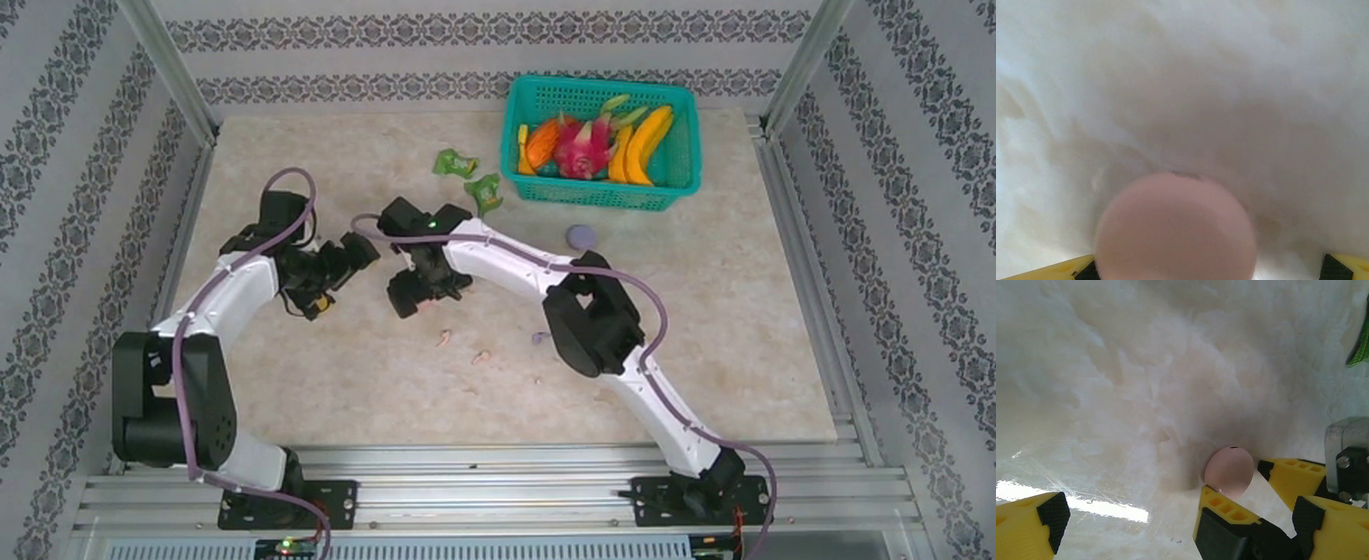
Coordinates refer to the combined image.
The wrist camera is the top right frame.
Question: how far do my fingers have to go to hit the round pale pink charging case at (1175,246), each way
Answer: Travel 1.2 centimeters left, 1.6 centimeters up and 0.7 centimeters back.

